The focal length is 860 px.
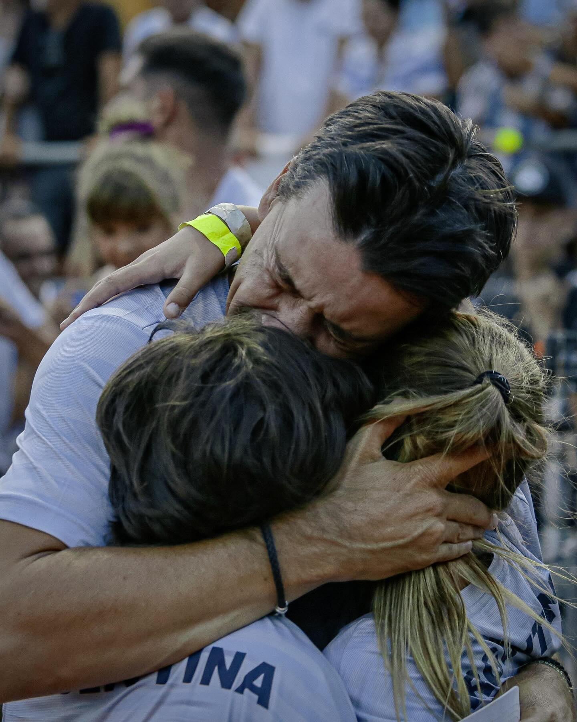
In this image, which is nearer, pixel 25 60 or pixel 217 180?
pixel 217 180

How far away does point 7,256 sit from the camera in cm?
545

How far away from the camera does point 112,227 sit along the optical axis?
3.85 metres

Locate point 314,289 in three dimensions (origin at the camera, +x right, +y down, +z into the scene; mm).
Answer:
(54, -150, 1797)

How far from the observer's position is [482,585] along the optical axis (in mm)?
1701

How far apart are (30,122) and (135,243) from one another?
383 centimetres

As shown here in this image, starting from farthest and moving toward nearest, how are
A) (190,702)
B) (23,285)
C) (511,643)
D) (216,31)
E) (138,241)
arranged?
(216,31)
(23,285)
(138,241)
(511,643)
(190,702)

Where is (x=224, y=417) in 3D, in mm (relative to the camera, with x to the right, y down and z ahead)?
(-109, 97, 1478)

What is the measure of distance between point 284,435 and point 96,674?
0.52 metres

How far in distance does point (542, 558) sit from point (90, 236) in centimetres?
270

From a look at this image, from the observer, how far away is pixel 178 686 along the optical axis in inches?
57.4

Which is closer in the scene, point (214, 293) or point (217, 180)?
point (214, 293)

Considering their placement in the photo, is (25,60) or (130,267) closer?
(130,267)

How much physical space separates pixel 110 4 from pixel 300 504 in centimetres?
809

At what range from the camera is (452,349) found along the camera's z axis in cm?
174

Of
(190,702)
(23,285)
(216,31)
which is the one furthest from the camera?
(216,31)

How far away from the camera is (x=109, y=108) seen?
4.74 m

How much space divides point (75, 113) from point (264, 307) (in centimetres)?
548

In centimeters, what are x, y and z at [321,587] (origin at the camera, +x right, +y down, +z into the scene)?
(7, 47, 177)

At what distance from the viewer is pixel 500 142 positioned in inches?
220

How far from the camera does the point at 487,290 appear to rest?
4473 millimetres

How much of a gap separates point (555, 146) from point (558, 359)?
3360mm

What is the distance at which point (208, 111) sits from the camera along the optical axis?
14.7 feet
